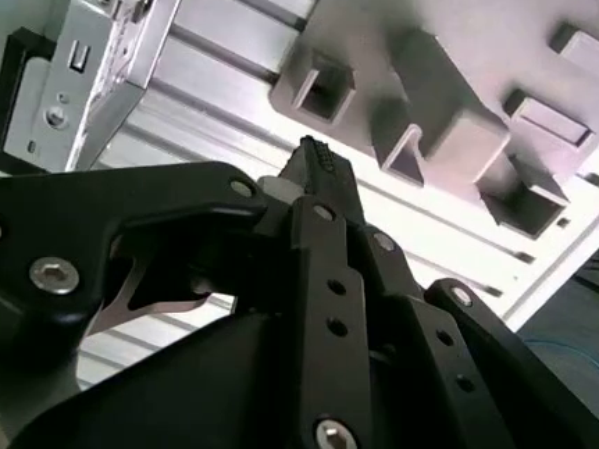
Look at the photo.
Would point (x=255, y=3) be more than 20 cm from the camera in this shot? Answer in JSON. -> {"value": true}
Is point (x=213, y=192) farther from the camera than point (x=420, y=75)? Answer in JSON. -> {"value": false}
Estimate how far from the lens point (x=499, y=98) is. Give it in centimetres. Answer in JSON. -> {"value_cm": 36.4}
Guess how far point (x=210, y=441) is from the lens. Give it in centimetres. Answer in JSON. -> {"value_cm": 6.7}
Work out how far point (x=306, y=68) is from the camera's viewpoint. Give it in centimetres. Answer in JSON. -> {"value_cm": 33.8}
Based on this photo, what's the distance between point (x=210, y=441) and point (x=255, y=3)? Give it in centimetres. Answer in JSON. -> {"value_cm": 31.8}
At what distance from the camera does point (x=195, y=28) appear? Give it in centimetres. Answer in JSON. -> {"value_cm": 34.7}
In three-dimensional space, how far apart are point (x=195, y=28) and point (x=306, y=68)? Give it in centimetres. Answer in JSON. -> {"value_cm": 7.8}
